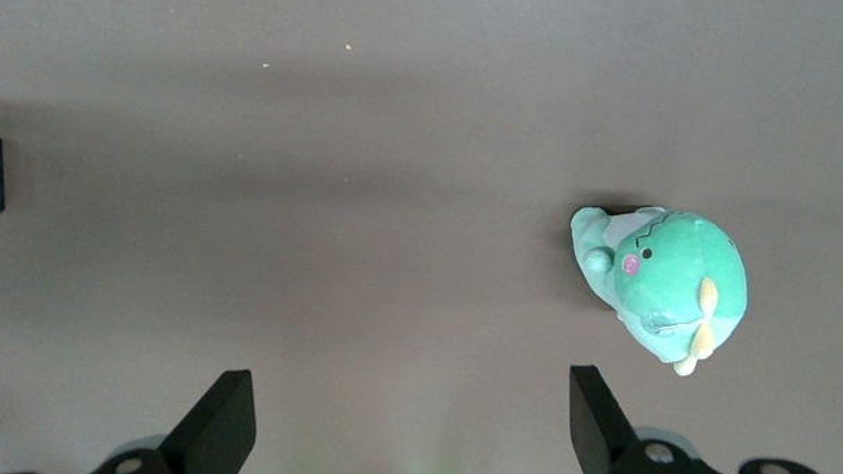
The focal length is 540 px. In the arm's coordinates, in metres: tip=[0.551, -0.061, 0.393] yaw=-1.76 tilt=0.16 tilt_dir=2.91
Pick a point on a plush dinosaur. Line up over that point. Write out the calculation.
Plush dinosaur: pixel (667, 284)
Spot straight below the gripper: (435, 134)
Offset right in the picture ≈ 0.181 m
Offset up in the picture ≈ -0.089 m
Picture right, in the arm's axes = (cos(yaw), sin(yaw)) = (cos(-1.76), sin(-1.76)) = (-0.188, -0.982)
Picture up, in the arm's axes = (-sin(yaw), cos(yaw)) = (0.982, -0.188)
Move = offset right × picture right + offset up × picture up = 0.181 × (-0.188, -0.982) + (-0.089) × (0.982, -0.188) = (-0.121, -0.161) m
Goal = tip + move = (0.551, -0.061) + (-0.121, -0.161) = (0.430, -0.222) m
Distance to move = √((-0.121)² + (-0.161)²) = 0.201 m
Lined up before moving (within 0.02 m)? 0.201 ≥ 0.02, so no
